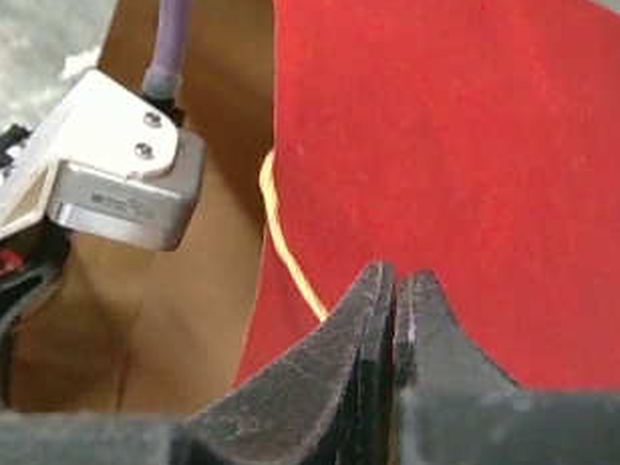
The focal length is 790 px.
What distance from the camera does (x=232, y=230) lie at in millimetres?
421

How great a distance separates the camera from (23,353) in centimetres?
38.9

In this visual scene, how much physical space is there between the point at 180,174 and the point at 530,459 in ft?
0.760

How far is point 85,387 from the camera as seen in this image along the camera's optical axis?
39.5 cm

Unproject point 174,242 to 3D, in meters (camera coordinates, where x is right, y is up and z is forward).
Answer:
(-0.043, -0.003, 0.266)

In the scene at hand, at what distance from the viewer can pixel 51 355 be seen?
1.289 ft

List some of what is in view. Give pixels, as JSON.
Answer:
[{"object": "red wall", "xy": [498, 127]}]

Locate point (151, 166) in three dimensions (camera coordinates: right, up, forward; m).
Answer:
(-0.048, 0.021, 0.253)

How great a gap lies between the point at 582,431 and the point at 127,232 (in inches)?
9.24

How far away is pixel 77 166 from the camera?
246 millimetres

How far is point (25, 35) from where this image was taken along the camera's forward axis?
485mm

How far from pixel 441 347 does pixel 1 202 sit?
201mm

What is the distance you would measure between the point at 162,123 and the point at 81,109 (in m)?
0.026

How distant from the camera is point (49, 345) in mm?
393

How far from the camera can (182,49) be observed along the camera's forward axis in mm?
273
